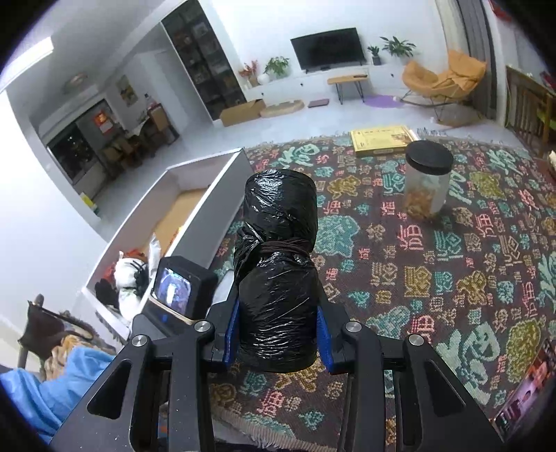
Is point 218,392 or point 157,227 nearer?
point 218,392

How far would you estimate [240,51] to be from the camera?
2.276m

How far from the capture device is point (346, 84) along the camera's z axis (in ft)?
6.703

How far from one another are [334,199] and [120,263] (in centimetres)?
48.4

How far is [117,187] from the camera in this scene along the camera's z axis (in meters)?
3.296

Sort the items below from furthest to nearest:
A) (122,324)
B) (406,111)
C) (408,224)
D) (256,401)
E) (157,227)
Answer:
(406,111), (157,227), (408,224), (122,324), (256,401)

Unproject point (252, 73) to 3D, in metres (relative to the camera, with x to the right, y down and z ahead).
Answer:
(-0.329, -2.253, 2.491)

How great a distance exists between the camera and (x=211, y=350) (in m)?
0.065

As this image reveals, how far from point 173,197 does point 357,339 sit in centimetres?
72.9

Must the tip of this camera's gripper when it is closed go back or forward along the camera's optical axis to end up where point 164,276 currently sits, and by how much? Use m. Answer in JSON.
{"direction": "forward", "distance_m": 0.099}

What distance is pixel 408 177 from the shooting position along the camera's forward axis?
0.292 meters

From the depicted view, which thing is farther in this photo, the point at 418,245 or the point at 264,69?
the point at 264,69

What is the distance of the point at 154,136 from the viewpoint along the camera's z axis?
3.536 meters

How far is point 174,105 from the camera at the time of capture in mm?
3436

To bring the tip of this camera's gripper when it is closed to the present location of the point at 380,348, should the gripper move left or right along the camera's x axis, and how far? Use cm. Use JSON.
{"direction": "right", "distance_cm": 3.6}

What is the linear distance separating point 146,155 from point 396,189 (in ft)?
15.194

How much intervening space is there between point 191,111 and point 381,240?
4481mm

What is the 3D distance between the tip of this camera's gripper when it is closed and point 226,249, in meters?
0.320

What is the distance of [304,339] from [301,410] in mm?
206

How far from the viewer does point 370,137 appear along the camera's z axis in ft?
1.639

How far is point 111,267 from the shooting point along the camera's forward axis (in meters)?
0.417

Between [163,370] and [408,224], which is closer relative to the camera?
[163,370]

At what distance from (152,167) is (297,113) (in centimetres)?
245.5

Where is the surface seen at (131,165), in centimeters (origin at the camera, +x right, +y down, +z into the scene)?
(-310.9, -140.8, 374.5)

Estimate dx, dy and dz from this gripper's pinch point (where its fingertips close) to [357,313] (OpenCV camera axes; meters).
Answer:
(0.112, 0.076, 0.134)

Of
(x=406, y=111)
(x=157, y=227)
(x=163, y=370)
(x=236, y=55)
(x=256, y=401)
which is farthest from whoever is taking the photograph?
(x=236, y=55)

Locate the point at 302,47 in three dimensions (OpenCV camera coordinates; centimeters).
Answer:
(35.3, -233.8, 200.0)
